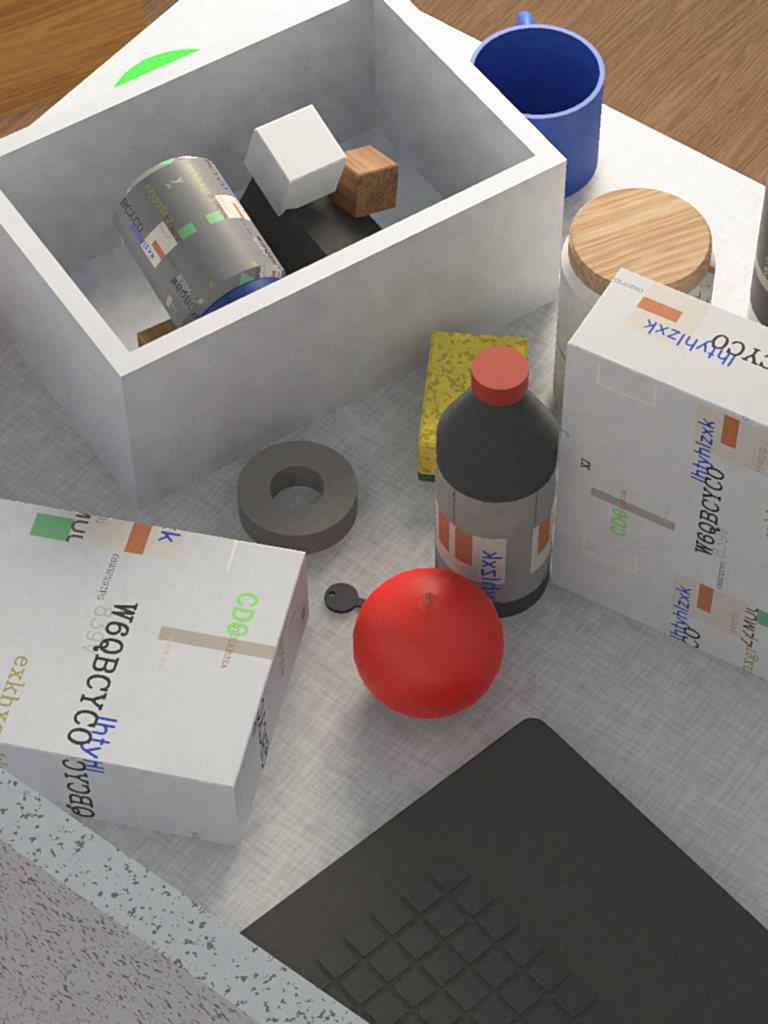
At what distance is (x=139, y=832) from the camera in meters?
1.40

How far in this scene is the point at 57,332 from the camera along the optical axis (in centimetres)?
151.0

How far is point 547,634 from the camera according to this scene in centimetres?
147.7

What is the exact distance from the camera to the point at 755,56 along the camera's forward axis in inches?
118.63

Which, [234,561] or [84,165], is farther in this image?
[84,165]

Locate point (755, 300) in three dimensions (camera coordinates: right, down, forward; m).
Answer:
(0.221, -0.126, 1.561)

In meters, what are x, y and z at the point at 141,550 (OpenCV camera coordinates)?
(-0.133, 0.021, 1.440)

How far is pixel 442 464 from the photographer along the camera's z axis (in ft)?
4.60

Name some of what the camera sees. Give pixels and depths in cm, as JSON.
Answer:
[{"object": "bottle", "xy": [497, 483], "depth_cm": 138.6}, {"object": "block", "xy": [366, 182], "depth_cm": 158.4}]

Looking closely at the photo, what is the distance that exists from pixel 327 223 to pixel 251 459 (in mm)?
159

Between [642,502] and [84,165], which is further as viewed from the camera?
[84,165]

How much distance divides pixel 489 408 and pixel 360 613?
13.8 centimetres

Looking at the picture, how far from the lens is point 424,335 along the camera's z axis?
1577 mm

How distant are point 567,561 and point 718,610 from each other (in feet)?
0.31

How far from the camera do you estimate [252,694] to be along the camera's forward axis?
54.40 inches

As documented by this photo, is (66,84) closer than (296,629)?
No

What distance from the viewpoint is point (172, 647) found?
1401 millimetres

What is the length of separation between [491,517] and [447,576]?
0.04m
